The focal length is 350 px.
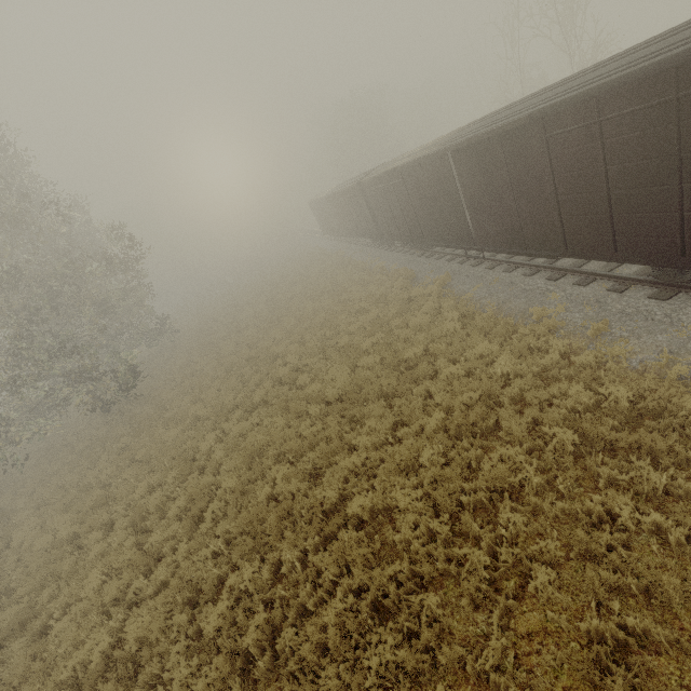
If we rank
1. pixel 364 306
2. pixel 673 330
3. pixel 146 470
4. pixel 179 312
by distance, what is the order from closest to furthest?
pixel 673 330
pixel 146 470
pixel 364 306
pixel 179 312

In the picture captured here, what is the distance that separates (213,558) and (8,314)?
541 inches

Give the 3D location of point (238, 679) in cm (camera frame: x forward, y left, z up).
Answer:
(541, 168, -524)

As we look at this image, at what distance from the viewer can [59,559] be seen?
1048cm

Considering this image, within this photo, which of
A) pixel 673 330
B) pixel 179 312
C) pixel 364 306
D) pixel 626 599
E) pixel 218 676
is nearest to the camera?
pixel 626 599

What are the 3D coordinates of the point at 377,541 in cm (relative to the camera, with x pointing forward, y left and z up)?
(669, -62, -379)

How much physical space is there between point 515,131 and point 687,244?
461 centimetres

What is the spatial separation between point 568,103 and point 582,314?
16.0ft

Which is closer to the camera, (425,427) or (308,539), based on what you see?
(308,539)

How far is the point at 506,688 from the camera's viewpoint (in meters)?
4.29

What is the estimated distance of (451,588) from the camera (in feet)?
18.2

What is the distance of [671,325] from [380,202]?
14609 mm

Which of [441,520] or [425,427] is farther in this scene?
[425,427]

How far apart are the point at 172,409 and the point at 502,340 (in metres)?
15.5

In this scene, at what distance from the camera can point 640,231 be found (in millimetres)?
7113

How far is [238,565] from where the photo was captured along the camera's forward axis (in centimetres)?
732

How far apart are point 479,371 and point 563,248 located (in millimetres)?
3912

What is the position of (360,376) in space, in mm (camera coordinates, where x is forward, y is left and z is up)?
(11492, -485, -1024)

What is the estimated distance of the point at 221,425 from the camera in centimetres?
1266

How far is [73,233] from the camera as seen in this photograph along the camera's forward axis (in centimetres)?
2217

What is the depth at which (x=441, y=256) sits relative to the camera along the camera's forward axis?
17469mm

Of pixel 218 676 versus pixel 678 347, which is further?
pixel 678 347

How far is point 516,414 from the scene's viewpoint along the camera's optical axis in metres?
7.94
